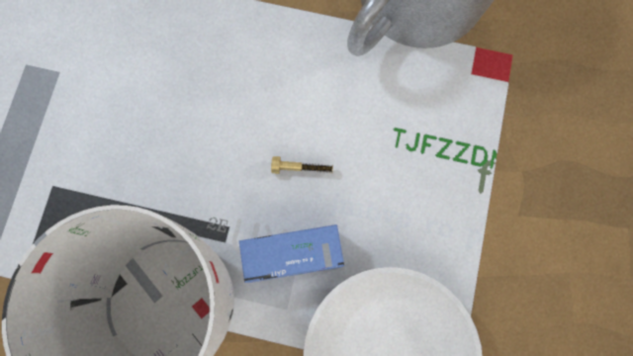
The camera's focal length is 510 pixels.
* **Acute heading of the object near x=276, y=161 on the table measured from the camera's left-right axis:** 4 deg
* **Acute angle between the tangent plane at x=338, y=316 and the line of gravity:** 51 deg
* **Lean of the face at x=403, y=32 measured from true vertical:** 4 deg
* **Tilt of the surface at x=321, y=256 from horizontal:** 0 deg
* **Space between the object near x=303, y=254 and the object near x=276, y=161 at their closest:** 3.6 centimeters
